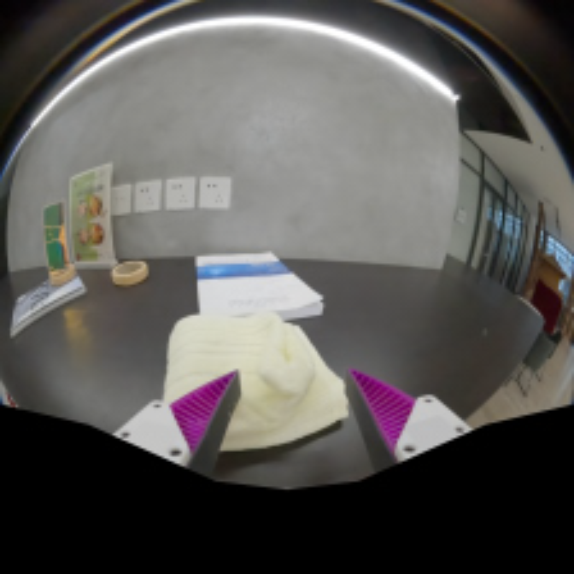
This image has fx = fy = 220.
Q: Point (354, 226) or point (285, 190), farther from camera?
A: point (354, 226)
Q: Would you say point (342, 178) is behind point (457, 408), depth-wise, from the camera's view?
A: yes
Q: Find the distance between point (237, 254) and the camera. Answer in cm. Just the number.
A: 59.5
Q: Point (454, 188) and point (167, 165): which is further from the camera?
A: point (454, 188)
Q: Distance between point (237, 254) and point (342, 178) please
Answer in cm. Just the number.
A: 38.8
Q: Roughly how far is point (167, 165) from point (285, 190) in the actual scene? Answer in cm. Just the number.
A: 34.9
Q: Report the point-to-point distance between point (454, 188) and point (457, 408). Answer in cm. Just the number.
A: 92.3
